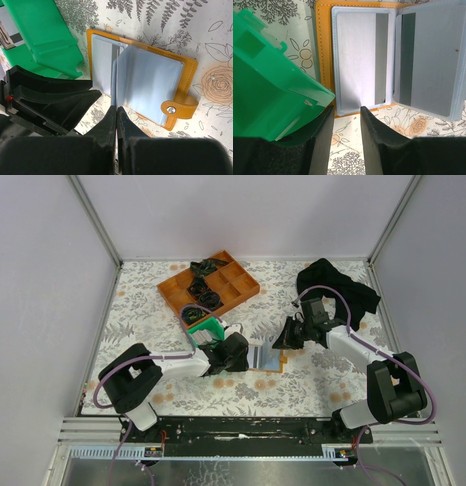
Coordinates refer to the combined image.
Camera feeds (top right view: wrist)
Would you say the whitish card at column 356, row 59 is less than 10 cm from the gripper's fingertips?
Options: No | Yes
Yes
